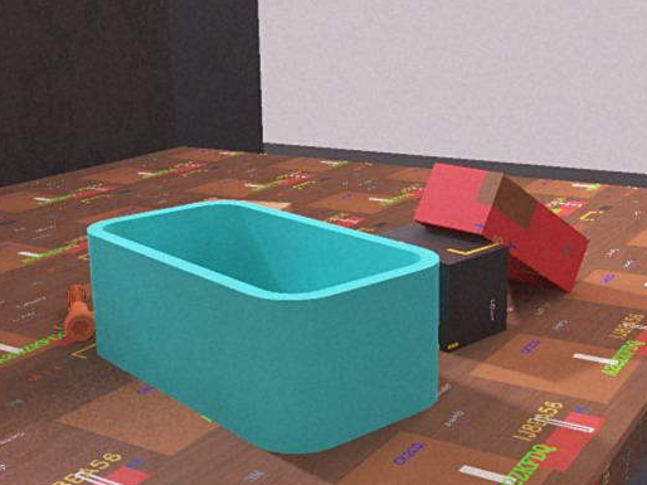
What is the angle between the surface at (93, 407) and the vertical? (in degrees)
90°.
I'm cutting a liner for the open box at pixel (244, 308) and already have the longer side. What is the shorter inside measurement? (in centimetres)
9.2 cm.
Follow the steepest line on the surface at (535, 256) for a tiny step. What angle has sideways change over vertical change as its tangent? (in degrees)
0°.
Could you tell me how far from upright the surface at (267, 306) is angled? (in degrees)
0°.
